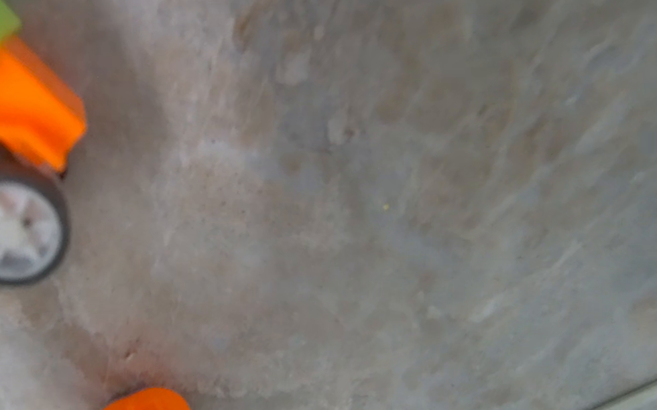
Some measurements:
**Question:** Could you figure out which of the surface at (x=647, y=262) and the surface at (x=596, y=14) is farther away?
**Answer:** the surface at (x=647, y=262)

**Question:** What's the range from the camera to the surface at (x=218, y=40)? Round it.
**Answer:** 8 centimetres

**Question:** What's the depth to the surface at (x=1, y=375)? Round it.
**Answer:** 8 centimetres

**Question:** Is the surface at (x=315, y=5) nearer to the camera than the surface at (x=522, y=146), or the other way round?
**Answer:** the surface at (x=315, y=5)

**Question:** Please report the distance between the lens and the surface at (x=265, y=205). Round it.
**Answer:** 10 centimetres

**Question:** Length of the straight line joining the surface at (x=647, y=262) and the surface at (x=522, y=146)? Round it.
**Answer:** 9 centimetres

